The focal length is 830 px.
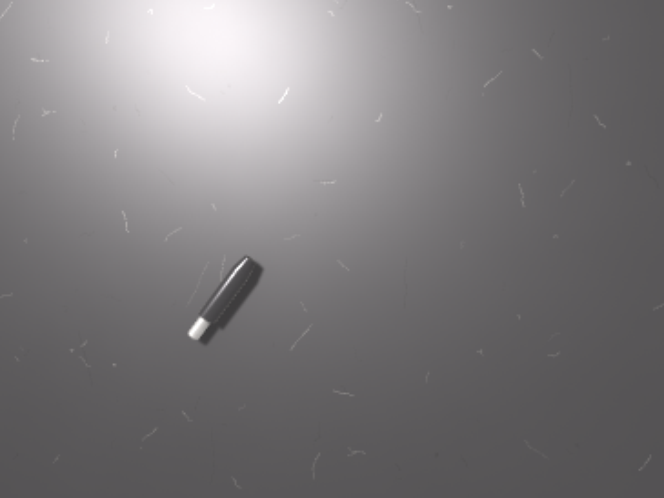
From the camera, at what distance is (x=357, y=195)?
1.190ft

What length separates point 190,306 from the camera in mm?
380

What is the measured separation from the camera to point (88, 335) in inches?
15.51

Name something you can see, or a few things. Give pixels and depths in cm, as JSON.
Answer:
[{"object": "plug", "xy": [222, 295], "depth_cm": 36.7}]

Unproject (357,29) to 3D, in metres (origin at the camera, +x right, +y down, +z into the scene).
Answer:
(0.012, -0.094, 0.371)

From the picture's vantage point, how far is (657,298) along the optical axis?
321 millimetres

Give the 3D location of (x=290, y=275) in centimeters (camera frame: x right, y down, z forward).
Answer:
(-1.8, 1.2, 36.8)

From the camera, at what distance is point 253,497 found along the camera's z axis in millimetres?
362

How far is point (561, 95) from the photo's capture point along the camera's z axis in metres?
0.34

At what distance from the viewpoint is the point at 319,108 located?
372mm

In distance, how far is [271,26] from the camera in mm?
383
